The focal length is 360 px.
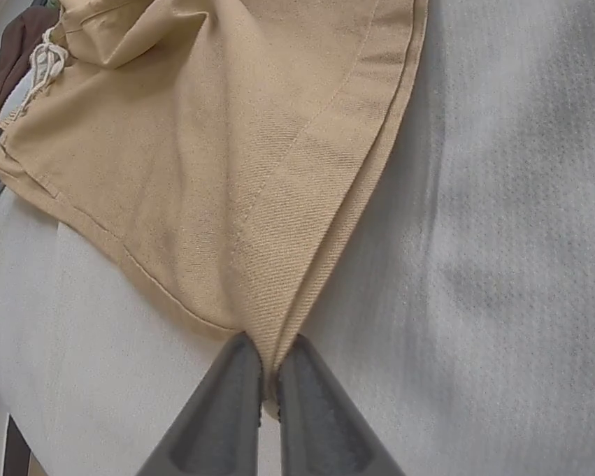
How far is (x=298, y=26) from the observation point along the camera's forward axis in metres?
0.146

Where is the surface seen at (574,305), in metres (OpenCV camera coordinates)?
(0.078, 0.023, 0.092)

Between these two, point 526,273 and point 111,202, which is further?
point 111,202

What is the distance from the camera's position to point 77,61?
0.879ft

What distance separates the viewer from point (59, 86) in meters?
0.278

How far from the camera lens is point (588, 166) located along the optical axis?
0.093 m

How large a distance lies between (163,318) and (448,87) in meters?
0.169

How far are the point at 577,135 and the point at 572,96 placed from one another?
14 millimetres

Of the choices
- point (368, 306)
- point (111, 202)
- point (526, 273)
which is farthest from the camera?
point (111, 202)

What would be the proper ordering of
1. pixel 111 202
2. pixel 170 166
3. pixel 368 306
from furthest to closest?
1. pixel 111 202
2. pixel 170 166
3. pixel 368 306

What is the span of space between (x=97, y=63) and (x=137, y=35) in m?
0.064

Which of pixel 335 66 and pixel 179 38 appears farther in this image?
pixel 179 38

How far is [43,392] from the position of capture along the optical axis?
0.240 m

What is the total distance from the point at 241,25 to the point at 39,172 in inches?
8.93

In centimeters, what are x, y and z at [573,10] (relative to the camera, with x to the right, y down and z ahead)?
(10.2, -7.3, 9.4)

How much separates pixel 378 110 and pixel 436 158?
0.087ft

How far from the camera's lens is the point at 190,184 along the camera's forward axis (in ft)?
0.497

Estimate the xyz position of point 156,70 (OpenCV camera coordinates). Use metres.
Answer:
(-0.092, -0.106, 0.207)

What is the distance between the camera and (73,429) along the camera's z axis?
0.208 metres

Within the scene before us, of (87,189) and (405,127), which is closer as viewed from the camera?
(405,127)

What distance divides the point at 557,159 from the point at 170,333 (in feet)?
0.582

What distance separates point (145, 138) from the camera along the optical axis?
20.1cm

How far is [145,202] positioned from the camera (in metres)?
0.189
